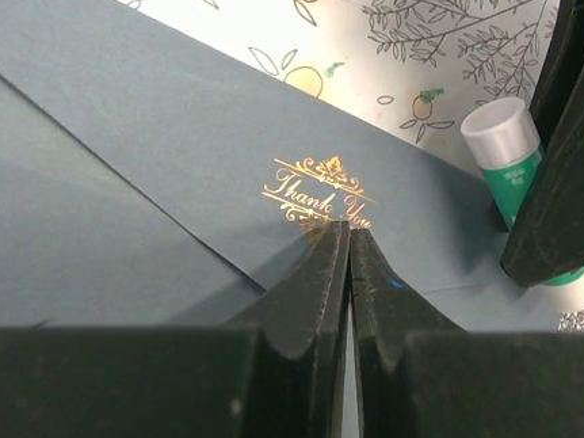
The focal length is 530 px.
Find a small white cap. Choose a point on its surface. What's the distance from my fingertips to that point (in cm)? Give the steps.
Where the fingertips would meet: pixel (348, 238), depth ≈ 14.9 cm
Small white cap: pixel (502, 136), depth ≈ 14.7 cm
Ahead = object depth - fingertip depth = 14.7 - 14.9 = -0.2 cm
Right of the fingertips ≈ 4.2 cm
Down from the fingertips ≈ -2.9 cm
Distance = sqrt(ahead^2 + right^2 + down^2) = sqrt((-0.2)^2 + 4.2^2 + (-2.9)^2) = 5.1 cm
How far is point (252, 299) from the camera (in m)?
0.14
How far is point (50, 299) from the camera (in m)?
0.12
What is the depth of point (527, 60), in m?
0.20
